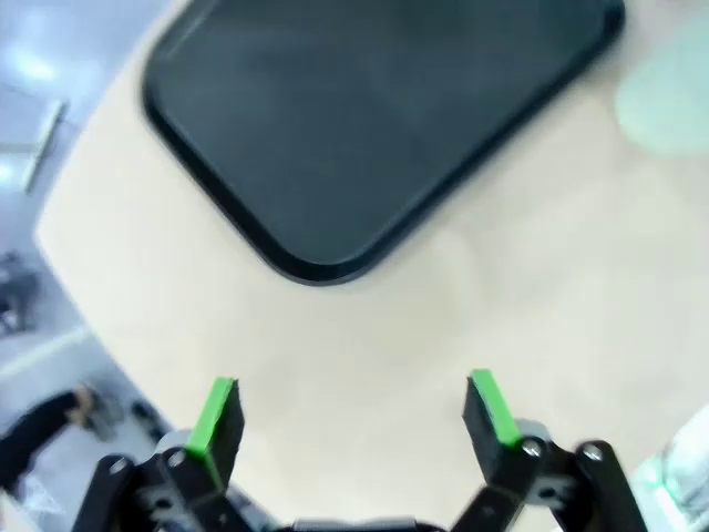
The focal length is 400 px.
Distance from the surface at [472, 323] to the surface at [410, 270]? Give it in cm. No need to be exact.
6 cm
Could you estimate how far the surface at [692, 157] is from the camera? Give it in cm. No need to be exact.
I'd say 22 cm.
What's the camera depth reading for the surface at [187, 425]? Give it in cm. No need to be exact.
Looks like 34 cm.
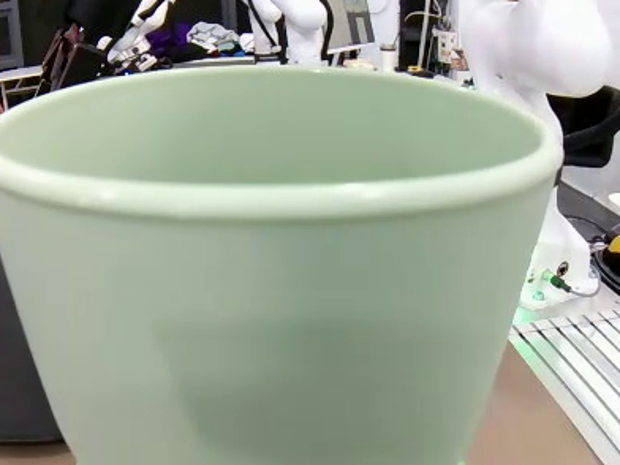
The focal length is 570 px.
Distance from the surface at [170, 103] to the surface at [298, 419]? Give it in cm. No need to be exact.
8 cm
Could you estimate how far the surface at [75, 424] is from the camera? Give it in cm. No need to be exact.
I'd say 7 cm.
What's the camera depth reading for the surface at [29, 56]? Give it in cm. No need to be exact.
Looks like 397 cm.
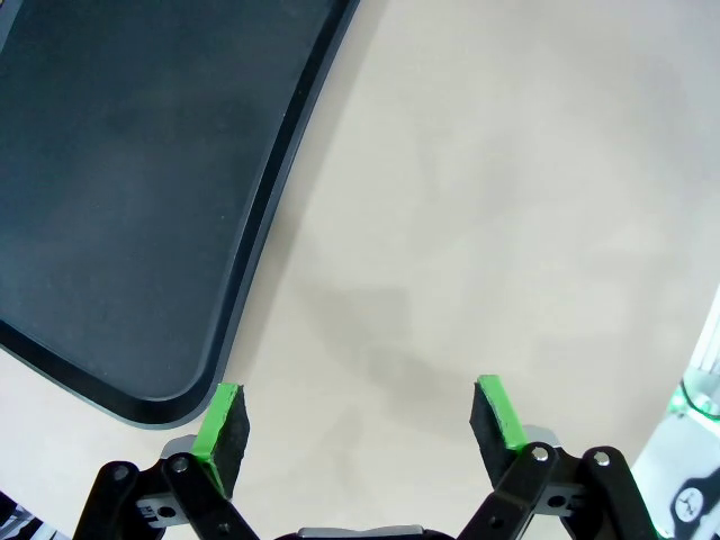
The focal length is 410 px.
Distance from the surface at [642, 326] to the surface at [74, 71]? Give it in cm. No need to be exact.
39 cm
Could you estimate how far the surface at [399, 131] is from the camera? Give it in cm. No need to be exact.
I'd say 20 cm.
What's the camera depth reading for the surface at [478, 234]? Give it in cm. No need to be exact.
Looks like 21 cm.
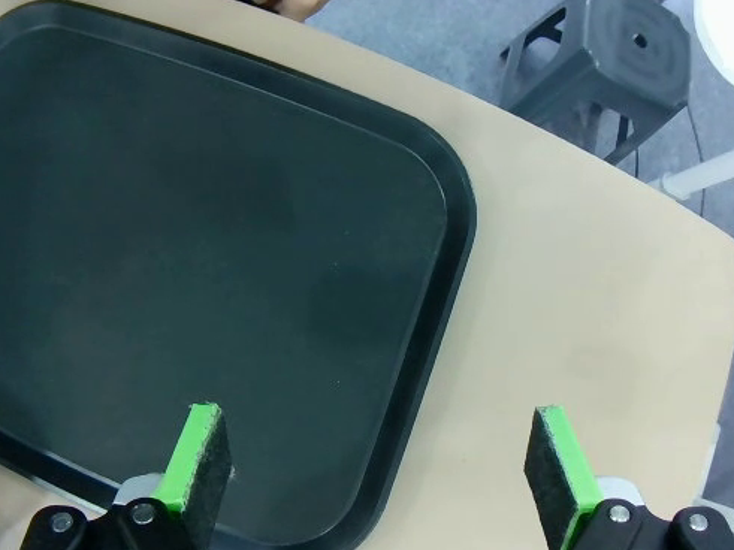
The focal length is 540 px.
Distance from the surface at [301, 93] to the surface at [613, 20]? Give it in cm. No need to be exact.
87 cm
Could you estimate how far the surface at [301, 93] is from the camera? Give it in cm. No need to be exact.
I'd say 30 cm.
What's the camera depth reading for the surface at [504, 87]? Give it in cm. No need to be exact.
Looks like 118 cm.
